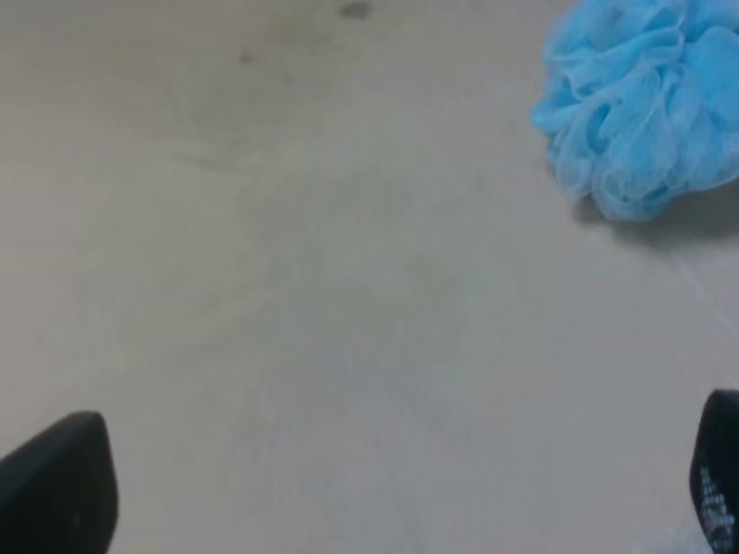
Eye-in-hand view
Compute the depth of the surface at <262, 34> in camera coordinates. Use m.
0.522 meters
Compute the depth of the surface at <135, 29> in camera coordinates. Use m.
0.524 meters
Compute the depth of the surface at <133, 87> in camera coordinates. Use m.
0.492 meters
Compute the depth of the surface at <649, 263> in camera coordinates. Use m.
0.413 meters
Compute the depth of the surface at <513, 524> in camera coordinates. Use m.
0.333 meters
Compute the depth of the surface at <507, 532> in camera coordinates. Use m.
0.331 meters
